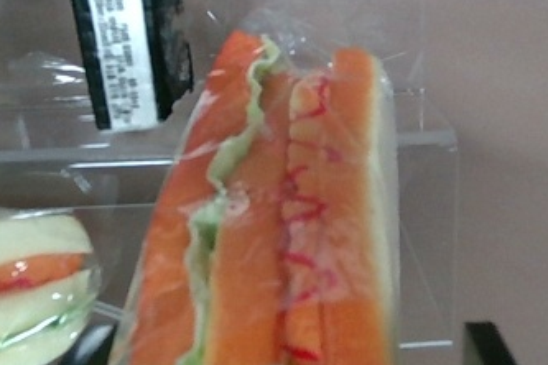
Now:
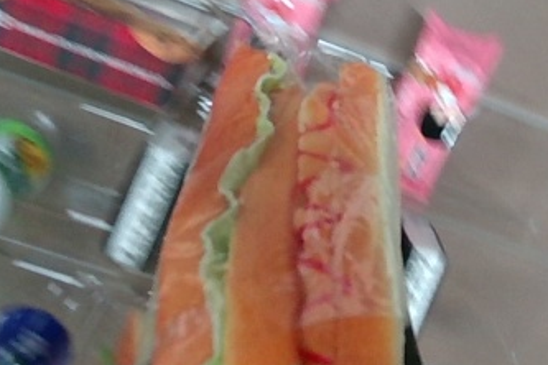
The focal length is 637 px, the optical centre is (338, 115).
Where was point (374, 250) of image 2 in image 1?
moved
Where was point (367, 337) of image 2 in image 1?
moved
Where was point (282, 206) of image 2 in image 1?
moved
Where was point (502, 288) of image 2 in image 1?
[411, 34]
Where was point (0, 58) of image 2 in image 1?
out of view
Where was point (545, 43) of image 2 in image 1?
out of view
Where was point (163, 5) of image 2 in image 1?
out of view
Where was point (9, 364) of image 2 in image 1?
out of view
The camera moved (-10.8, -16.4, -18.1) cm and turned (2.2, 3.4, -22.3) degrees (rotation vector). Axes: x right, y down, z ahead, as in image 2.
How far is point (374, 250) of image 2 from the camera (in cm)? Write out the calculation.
In image 1: it moved, so can't triangulate
Depth by eye ~ 12.2 cm
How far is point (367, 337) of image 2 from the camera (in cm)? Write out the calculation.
In image 1: it moved, so can't triangulate
Depth by eye ~ 10.8 cm
